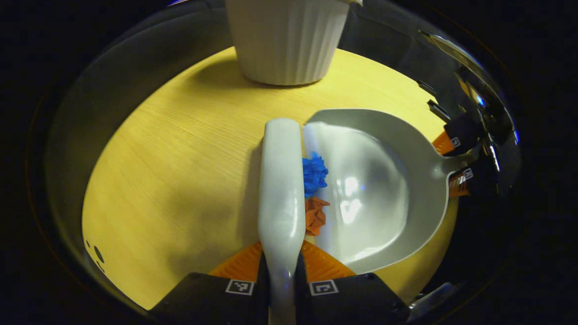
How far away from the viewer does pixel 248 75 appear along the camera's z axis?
23.4 cm

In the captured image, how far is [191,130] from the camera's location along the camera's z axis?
7.86 inches

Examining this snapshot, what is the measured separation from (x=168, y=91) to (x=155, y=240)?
34.5 centimetres

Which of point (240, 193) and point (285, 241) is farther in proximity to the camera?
point (240, 193)

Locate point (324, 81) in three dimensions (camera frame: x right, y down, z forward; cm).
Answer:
(7.0, -17.9, 26.6)

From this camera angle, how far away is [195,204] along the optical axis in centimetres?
15.4

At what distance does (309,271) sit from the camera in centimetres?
8.2

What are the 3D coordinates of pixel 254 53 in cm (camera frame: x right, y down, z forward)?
(-4.6, -17.9, 17.2)

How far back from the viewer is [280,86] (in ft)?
0.82

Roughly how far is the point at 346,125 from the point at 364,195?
111 mm

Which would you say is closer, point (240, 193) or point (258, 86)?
point (240, 193)

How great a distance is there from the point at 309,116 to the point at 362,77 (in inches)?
8.72

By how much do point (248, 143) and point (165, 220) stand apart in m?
0.16

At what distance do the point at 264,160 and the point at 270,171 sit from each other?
0.046 ft

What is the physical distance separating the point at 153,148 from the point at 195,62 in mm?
329

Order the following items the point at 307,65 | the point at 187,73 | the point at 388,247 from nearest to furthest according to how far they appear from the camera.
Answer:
1. the point at 388,247
2. the point at 307,65
3. the point at 187,73

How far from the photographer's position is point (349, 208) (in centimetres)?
16.6

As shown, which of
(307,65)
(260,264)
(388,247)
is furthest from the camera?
(307,65)

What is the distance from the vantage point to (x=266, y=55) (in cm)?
17.3

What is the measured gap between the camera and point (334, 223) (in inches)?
6.01

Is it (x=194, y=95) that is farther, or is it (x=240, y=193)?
(x=194, y=95)

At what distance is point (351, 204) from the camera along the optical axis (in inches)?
6.59

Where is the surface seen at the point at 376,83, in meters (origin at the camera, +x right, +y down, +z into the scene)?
(0.212, -0.216, 0.289)
